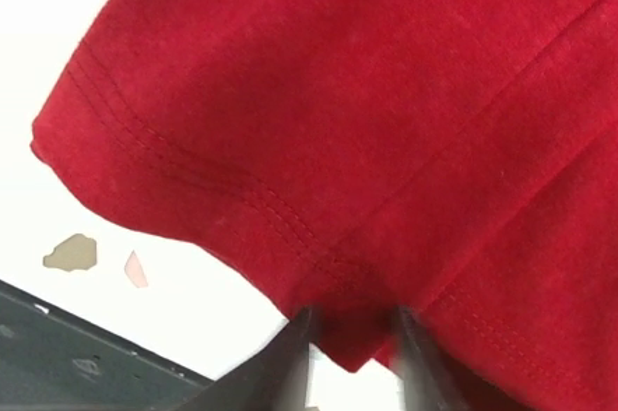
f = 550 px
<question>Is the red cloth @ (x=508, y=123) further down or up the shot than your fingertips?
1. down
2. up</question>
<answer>2.</answer>
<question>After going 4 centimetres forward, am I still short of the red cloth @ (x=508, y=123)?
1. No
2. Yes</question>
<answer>1.</answer>
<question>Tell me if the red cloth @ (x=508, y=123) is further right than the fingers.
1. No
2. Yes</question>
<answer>2.</answer>
